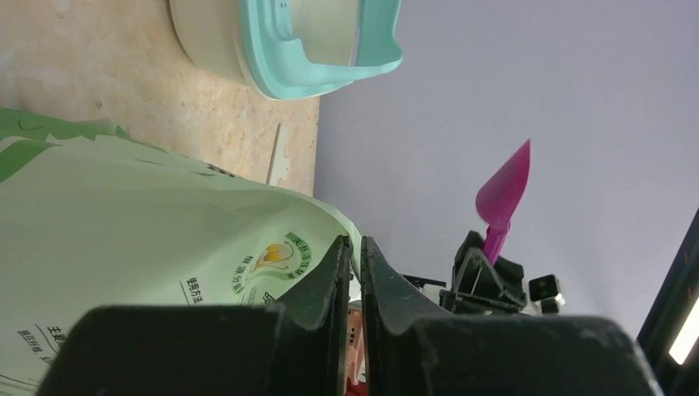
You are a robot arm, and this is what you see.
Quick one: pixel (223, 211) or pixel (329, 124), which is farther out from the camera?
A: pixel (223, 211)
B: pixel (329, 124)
B
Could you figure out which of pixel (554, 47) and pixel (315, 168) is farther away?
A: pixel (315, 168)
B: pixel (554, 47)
A
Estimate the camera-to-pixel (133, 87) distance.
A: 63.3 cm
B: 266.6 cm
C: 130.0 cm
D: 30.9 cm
D
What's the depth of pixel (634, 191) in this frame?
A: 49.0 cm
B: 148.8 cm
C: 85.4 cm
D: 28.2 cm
C
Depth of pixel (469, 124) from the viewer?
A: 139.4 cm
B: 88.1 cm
B
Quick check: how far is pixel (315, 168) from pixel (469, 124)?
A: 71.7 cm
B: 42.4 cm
B
